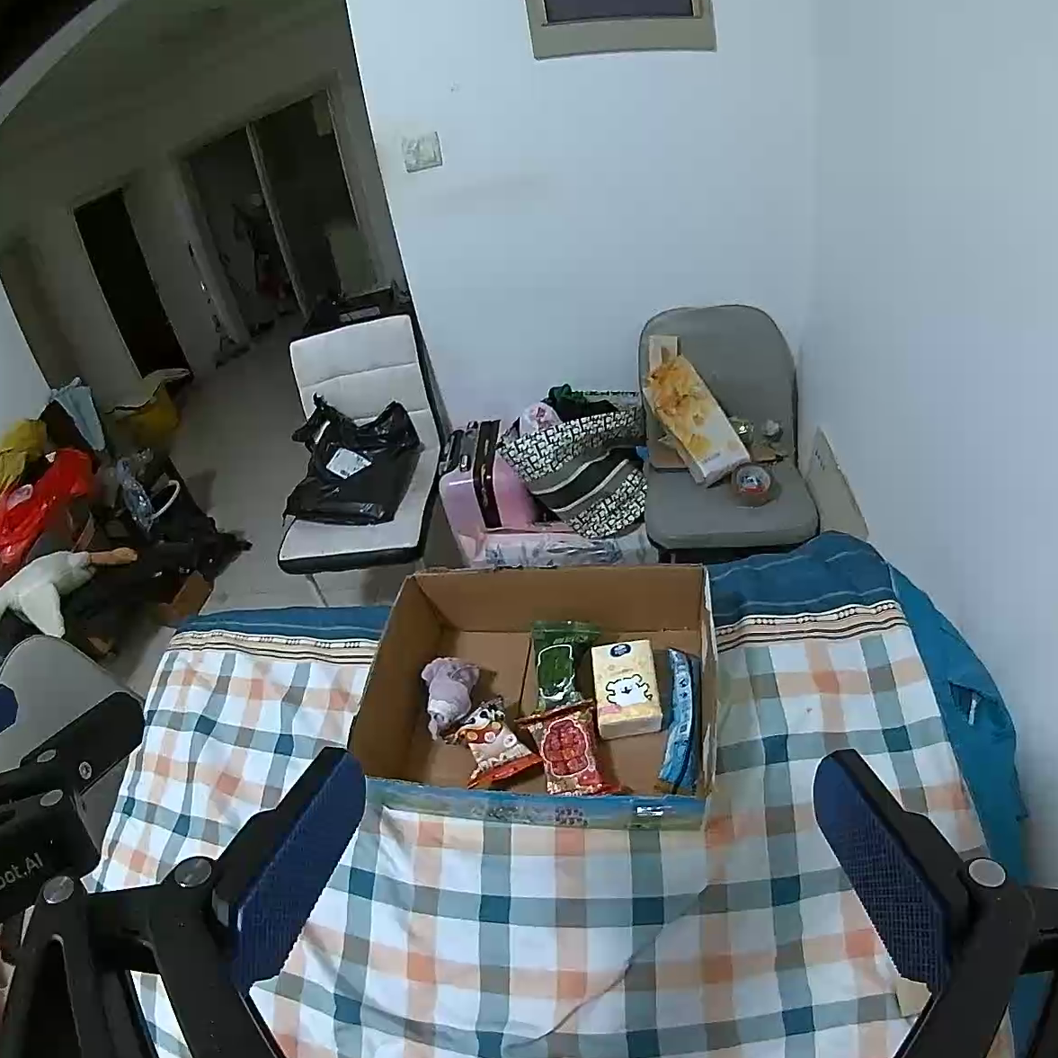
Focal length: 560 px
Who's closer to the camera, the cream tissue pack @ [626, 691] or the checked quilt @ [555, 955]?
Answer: the checked quilt
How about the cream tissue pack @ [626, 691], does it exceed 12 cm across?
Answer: no
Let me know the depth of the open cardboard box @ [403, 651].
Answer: roughly 57.9 cm
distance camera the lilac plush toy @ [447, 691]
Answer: roughly 56.5 cm
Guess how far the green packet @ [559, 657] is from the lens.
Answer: roughly 58.7 cm
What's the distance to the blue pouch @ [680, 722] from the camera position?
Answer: roughly 53.8 cm
